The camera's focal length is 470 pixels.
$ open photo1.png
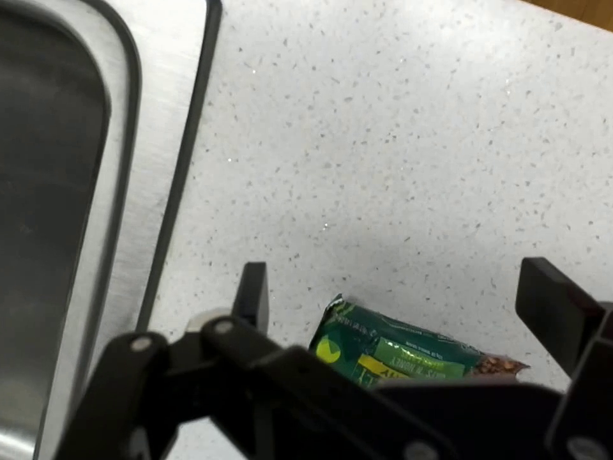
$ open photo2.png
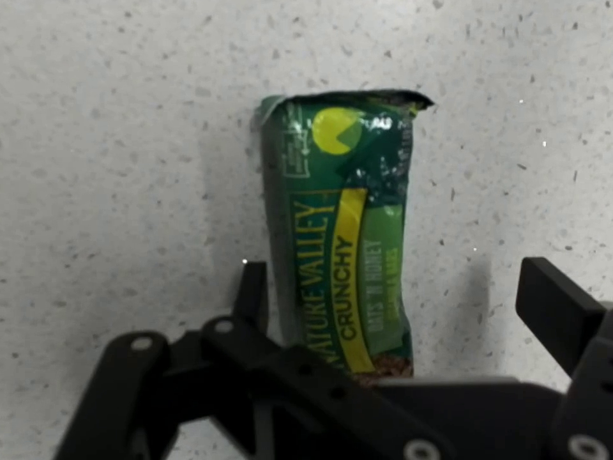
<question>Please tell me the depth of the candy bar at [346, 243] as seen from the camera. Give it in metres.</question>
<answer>0.143 m</answer>
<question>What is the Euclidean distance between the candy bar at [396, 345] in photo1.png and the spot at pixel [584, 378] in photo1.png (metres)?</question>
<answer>0.177 m</answer>
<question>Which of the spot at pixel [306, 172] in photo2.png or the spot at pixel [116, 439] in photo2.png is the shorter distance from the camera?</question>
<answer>the spot at pixel [116, 439] in photo2.png</answer>
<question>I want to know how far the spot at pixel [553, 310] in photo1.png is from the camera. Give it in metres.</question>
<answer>0.137 m</answer>
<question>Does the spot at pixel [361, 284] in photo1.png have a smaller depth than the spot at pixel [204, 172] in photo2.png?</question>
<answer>no</answer>
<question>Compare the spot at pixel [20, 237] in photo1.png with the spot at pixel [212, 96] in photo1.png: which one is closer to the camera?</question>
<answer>the spot at pixel [212, 96] in photo1.png</answer>
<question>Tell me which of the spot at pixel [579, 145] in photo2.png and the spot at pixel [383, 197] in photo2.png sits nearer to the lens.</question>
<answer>the spot at pixel [383, 197] in photo2.png</answer>
